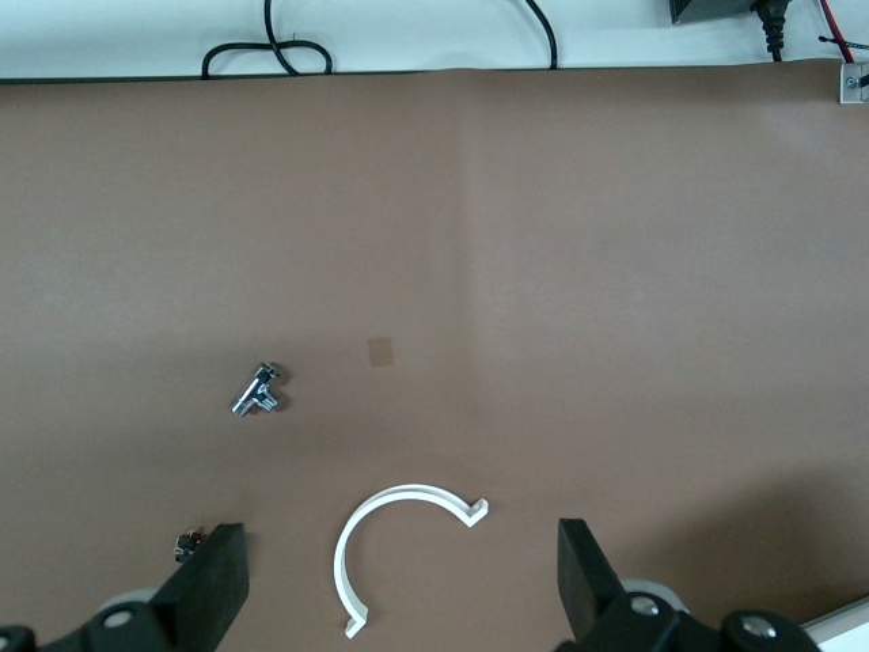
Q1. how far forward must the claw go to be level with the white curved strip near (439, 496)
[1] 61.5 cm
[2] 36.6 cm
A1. 2

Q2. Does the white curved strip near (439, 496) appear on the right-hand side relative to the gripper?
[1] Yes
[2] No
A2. 1

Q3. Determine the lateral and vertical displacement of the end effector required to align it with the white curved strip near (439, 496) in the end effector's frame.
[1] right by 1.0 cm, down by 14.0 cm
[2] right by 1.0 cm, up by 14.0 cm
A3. 1

